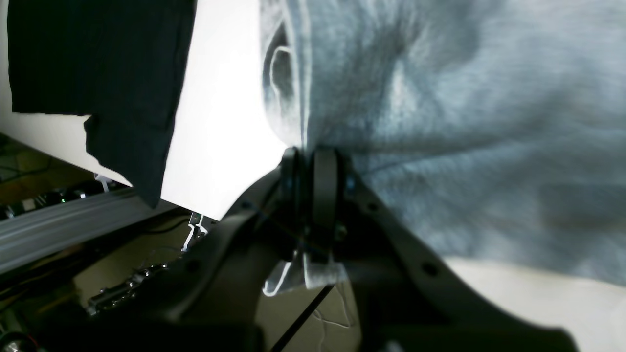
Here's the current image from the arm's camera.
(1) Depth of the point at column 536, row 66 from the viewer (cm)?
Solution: The depth is 13.2 centimetres.
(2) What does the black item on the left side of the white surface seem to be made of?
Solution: It seems to be made of fabric.
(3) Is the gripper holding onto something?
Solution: Yes, the gripper is pinching part of a grey-blue item.
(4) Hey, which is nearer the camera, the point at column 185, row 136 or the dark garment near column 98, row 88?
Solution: It looks like the point at column 185, row 136 is nearer.
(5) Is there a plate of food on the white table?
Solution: No, there is no plate of food on the table.
